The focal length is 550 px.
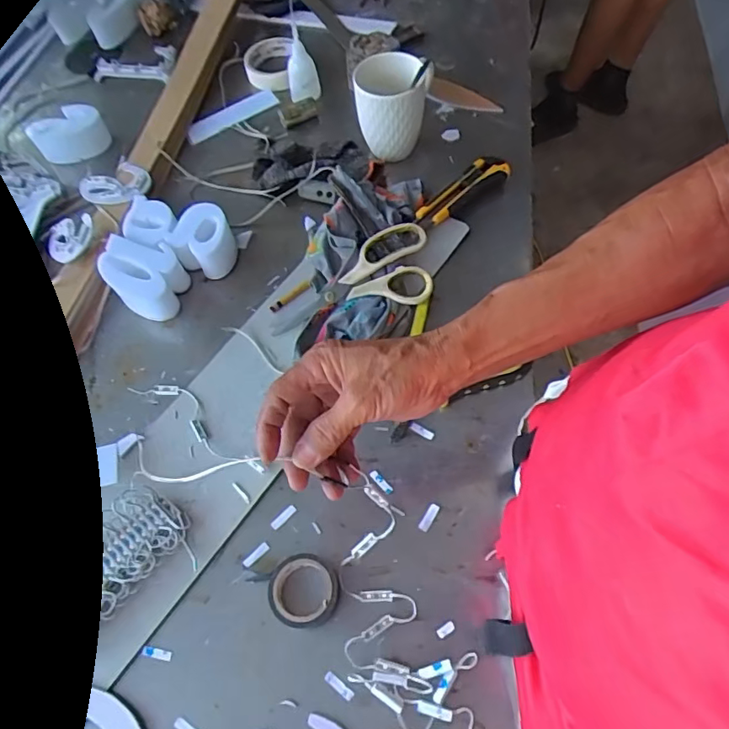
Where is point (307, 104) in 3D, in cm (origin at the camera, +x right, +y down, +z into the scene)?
(-7.8, -35.4, 74.4)

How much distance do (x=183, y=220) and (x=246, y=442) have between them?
272 mm

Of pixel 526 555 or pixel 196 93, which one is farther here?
pixel 196 93

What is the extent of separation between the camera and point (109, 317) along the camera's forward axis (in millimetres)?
615

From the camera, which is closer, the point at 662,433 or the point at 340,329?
the point at 662,433

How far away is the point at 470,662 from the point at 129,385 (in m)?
0.414

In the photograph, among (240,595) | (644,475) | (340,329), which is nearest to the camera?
(644,475)

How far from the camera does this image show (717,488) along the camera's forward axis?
231 millimetres

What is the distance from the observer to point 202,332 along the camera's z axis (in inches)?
23.51

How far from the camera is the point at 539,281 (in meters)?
0.370

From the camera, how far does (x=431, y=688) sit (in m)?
0.411

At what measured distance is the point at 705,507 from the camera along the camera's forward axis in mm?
232

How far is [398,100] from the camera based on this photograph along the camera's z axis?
61.3cm

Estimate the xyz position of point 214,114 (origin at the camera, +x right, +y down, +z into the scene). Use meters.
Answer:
(-0.204, -0.341, 0.742)

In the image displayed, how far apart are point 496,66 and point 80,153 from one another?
59.1cm

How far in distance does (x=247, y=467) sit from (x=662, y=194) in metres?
0.400

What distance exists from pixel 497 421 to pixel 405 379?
19.1 centimetres

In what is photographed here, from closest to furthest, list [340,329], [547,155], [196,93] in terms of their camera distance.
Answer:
1. [340,329]
2. [196,93]
3. [547,155]

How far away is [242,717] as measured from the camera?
0.419 metres

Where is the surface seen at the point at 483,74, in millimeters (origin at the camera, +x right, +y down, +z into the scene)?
(169, -412, 774)

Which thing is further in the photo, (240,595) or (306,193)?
(306,193)

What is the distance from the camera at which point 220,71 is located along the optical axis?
30.72 inches

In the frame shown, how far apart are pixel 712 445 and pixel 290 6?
2.911 ft
